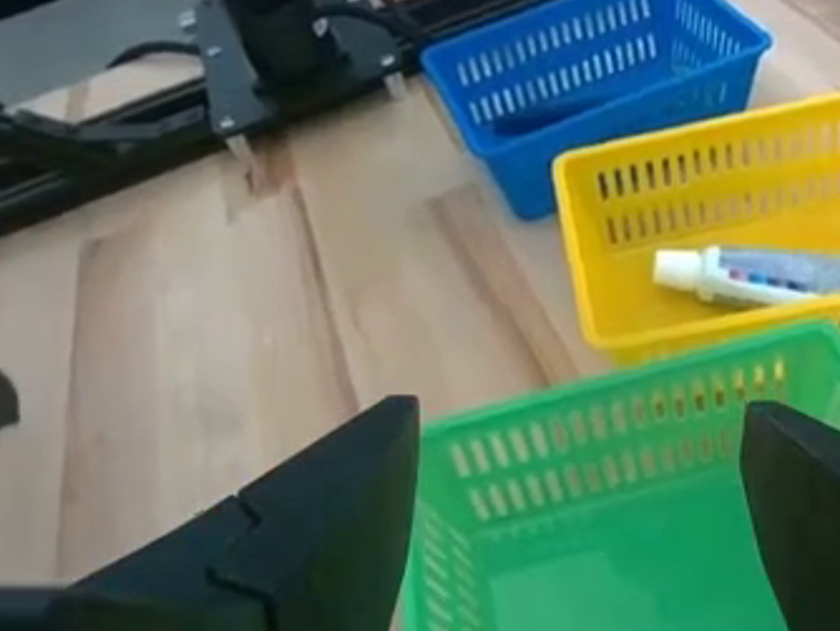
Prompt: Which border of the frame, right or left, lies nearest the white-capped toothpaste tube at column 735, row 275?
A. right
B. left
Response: A. right

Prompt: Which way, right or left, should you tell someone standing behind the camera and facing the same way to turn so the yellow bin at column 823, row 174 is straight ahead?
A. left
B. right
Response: B. right

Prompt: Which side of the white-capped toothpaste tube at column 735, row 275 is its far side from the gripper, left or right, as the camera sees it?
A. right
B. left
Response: A. right

